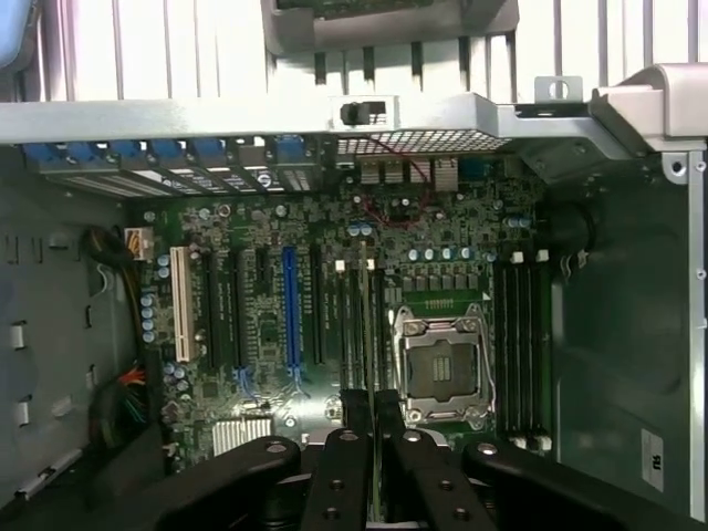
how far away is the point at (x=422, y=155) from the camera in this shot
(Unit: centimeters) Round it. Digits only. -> 31
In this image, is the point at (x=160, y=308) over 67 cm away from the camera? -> no
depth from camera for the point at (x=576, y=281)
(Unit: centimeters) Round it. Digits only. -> 32
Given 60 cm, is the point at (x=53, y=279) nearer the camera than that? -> yes
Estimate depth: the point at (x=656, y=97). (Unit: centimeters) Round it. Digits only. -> 20
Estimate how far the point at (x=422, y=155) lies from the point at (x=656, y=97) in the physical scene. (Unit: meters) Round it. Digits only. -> 0.14
